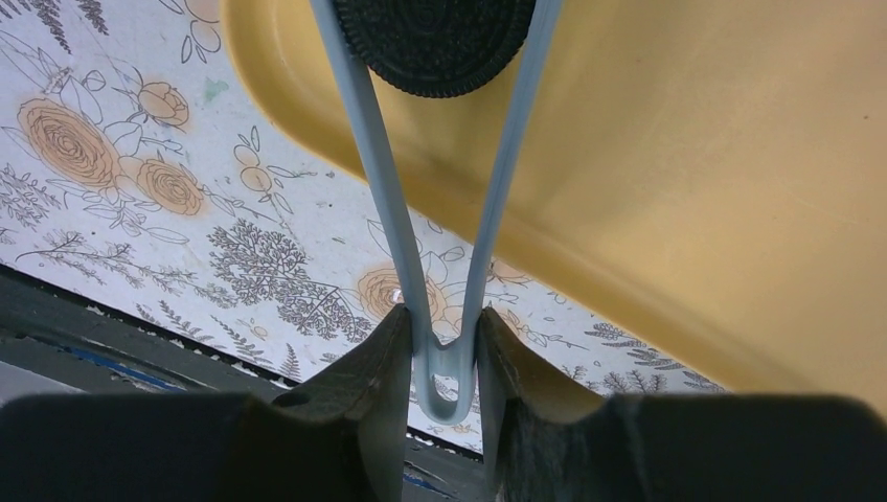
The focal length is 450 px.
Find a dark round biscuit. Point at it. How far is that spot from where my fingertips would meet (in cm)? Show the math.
Where the fingertips would meet: pixel (445, 312), depth ~ 14.9 cm
Dark round biscuit: pixel (435, 44), depth ~ 9.9 cm
Ahead = object depth - fingertip depth = 9.9 - 14.9 = -5.0 cm
Right of the fingertips ~ -0.2 cm
Down from the fingertips ~ -6.5 cm
Total distance = sqrt(ahead**2 + right**2 + down**2) = sqrt((-5.0)**2 + (-0.2)**2 + (-6.5)**2) = 8.2 cm
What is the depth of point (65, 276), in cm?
24.5
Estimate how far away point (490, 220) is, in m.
0.132
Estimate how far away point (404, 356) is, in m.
0.110
